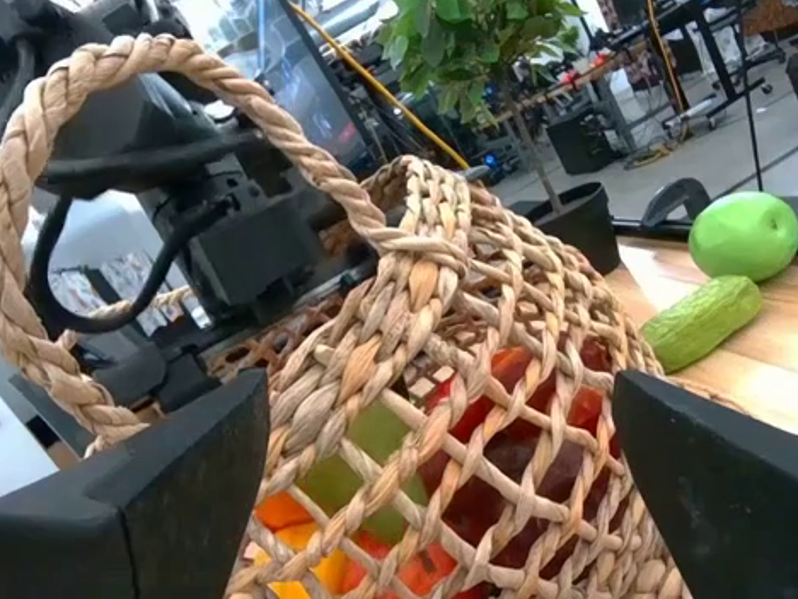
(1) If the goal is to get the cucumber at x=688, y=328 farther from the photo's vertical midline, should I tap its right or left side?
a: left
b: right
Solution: a
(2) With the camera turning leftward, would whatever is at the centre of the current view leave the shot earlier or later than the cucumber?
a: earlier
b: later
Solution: b
